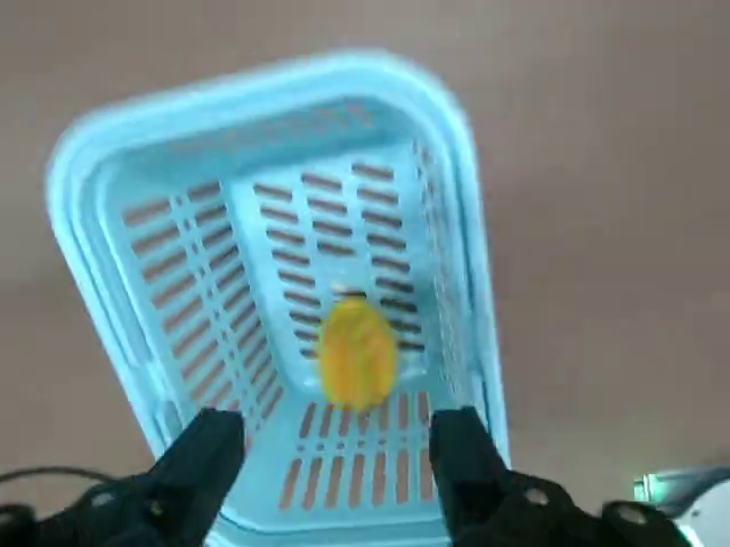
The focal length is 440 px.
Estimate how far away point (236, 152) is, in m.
0.33
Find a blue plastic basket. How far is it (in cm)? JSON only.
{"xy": [81, 261], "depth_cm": 25.1}
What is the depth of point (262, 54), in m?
0.37
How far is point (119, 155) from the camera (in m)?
0.24
